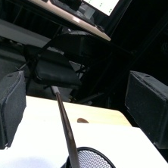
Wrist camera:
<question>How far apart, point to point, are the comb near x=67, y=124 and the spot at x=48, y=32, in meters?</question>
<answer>1.74 metres</answer>
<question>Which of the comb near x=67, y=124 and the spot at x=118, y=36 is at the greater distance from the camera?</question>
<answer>the spot at x=118, y=36</answer>
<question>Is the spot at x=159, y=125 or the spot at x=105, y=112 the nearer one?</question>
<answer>the spot at x=159, y=125</answer>
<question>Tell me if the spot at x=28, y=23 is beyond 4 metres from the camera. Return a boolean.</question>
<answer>false</answer>
